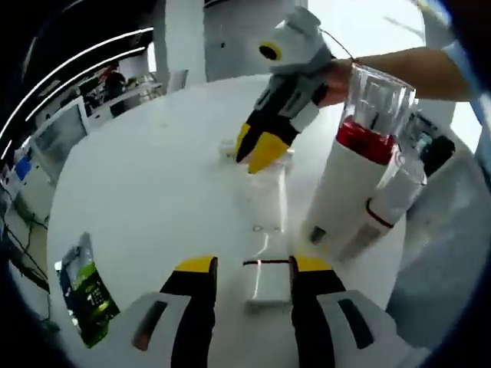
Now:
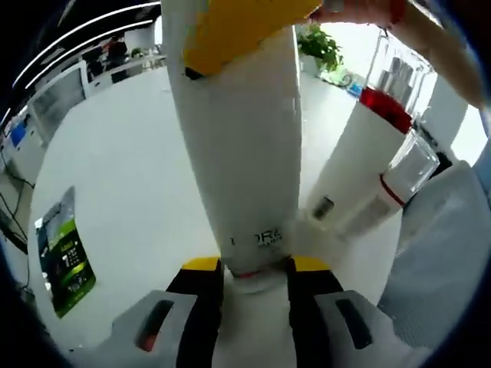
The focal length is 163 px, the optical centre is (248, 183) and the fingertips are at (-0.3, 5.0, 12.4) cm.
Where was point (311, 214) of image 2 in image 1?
[306, 239]
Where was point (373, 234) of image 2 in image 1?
[368, 254]
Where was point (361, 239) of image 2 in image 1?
[358, 259]
